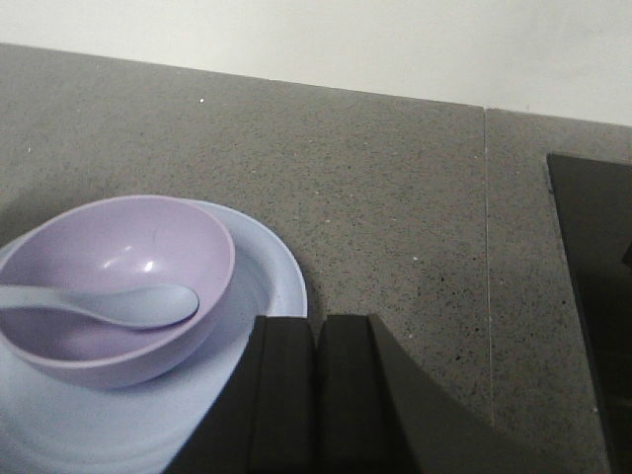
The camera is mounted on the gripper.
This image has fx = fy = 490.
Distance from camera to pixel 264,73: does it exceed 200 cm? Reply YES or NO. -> NO
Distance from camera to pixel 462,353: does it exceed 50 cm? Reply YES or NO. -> NO
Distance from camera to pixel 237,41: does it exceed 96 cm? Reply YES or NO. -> NO
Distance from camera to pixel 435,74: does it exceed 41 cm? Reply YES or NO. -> YES
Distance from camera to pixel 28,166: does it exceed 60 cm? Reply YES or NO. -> NO
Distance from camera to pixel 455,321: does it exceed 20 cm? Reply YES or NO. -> YES
